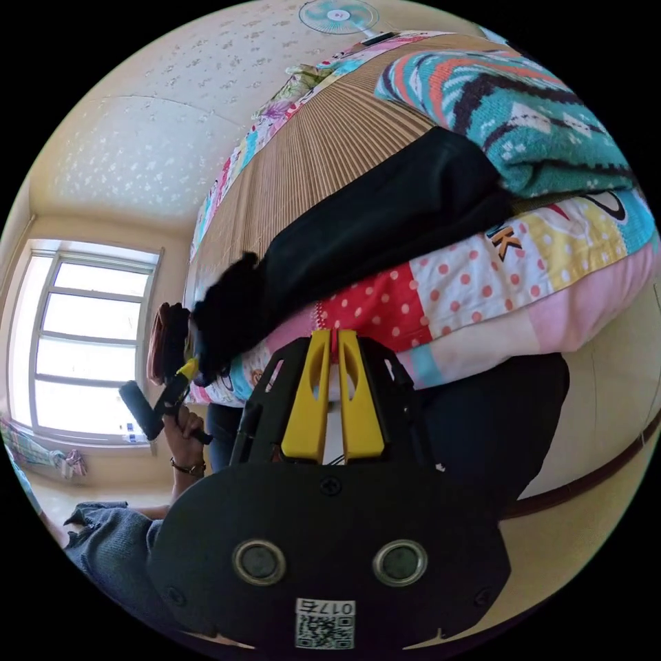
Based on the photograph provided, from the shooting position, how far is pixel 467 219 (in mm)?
116

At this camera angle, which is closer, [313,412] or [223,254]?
[313,412]

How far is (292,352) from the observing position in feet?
0.326

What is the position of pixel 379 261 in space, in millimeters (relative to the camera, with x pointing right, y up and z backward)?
(43, 70, -168)

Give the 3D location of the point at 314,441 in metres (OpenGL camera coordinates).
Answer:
(-0.006, -0.036, -0.062)

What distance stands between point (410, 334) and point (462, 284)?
60 millimetres

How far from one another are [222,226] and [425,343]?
83.7 cm

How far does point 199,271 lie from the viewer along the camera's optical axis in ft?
2.705

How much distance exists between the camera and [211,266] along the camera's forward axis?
656 millimetres

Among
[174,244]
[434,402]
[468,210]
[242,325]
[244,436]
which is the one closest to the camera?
[244,436]

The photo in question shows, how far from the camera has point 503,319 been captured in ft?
0.360

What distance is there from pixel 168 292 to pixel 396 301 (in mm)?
2030

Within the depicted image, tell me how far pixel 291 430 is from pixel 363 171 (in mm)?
294

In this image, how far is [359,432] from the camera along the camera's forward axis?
0.065 m

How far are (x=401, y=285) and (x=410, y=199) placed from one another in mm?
82

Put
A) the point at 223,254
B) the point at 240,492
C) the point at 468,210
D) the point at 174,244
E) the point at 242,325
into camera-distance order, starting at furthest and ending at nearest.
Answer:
1. the point at 174,244
2. the point at 223,254
3. the point at 242,325
4. the point at 468,210
5. the point at 240,492

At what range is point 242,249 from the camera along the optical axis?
439mm

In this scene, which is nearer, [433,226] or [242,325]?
[433,226]

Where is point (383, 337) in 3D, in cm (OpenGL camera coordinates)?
(4.6, 0.0, -17.1)

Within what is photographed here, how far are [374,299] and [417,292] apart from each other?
39 millimetres

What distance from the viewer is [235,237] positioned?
0.497 m

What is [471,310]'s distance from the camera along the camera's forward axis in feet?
0.410
